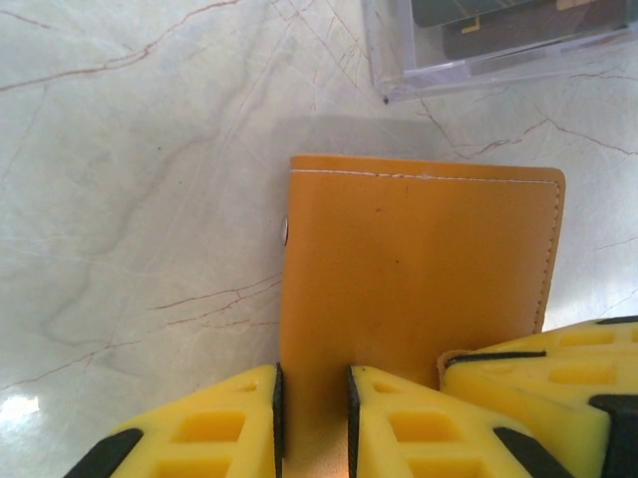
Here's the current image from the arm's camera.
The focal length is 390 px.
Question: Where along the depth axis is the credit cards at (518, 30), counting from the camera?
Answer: 81 millimeters

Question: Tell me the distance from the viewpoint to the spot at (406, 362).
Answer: 93 millimeters

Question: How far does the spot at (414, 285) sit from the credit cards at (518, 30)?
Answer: 59 millimeters

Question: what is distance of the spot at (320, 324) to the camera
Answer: 85 millimeters

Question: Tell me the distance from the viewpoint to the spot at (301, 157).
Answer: 80 millimeters

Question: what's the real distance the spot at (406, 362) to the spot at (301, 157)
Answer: 54 millimeters

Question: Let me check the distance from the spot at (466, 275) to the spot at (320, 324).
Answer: 37 millimeters

